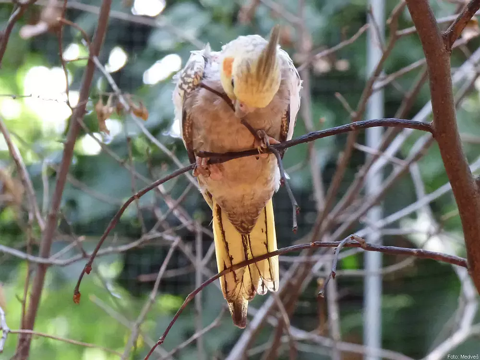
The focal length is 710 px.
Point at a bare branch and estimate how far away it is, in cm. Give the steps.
Position in the image: (318, 245)
Endpoints: (186, 297), (464, 259)
Apparent size = √((464 - 186)² + (297 - 259)²) = 281 px
Physical size ≈ 25.6 cm
Distance from the camera = focal length · physical size / apparent size = 710 · 25.6 / 281 = 64.7 cm
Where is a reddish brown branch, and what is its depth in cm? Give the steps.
Position in the image: (241, 154)
Endpoints: (78, 279), (428, 123)
Apparent size = √((428 - 78)² + (279 - 123)²) = 383 px
Physical size ≈ 33.2 cm
Distance from the camera = focal length · physical size / apparent size = 710 · 33.2 / 383 = 61.5 cm
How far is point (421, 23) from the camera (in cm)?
59.3
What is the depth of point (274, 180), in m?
0.878
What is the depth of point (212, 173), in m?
0.856
